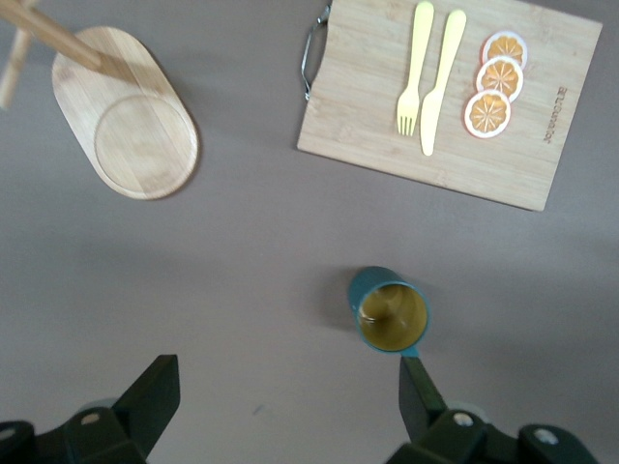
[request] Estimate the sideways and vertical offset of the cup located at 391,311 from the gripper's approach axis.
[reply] Right: 4.5in, then down: 2.7in.
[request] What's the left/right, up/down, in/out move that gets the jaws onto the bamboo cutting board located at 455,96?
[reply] Right: 7.3in, then up: 8.2in, then forward: 12.5in.
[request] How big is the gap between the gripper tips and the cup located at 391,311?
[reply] 14.2in.
